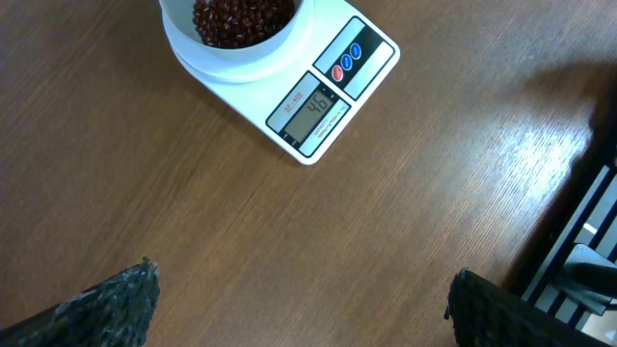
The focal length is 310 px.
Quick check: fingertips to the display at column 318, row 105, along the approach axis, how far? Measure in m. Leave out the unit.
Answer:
0.231
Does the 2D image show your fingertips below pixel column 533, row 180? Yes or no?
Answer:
yes
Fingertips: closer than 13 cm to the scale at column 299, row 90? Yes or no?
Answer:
no
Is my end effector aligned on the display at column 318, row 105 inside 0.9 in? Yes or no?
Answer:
yes
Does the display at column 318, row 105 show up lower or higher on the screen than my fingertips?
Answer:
higher
